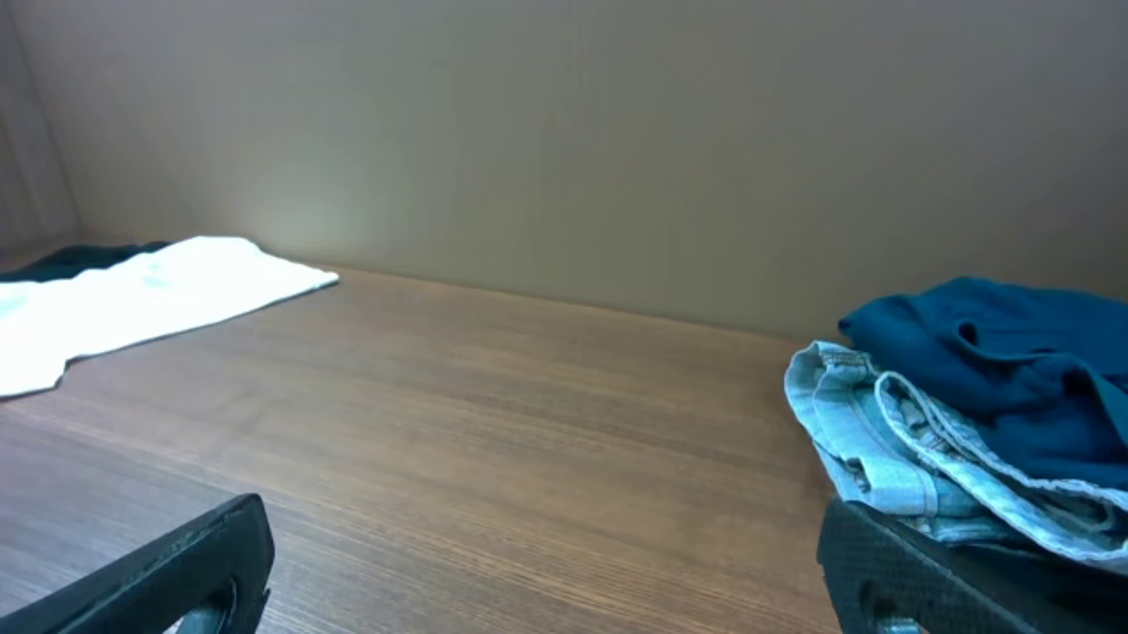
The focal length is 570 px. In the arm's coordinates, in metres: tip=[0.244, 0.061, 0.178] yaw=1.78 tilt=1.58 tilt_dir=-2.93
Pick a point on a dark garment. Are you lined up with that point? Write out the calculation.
Dark garment: at (1040, 377)
Going straight down, the gripper lands: below the picture
Error right in the picture ≈ 0.265 m
Error up in the picture ≈ 0.198 m
Picture right, in the arm's axes = (cos(yaw), sin(yaw)) = (cos(1.78), sin(1.78)) = (-0.208, 0.978)
Picture up, in the arm's axes = (-sin(yaw), cos(yaw)) = (-0.978, -0.208)
Move = error right × picture right + error up × picture up = 0.265 × (-0.208, 0.978) + 0.198 × (-0.978, -0.208) = (-0.249, 0.218) m
New position = tip + move = (0.244, 0.061) + (-0.249, 0.218) = (-0.005, 0.279) m
Distance to move = √((-0.249)² + 0.218²) = 0.331 m
Lined up (within 0.02 m)? 0.331 ≥ 0.02, so no
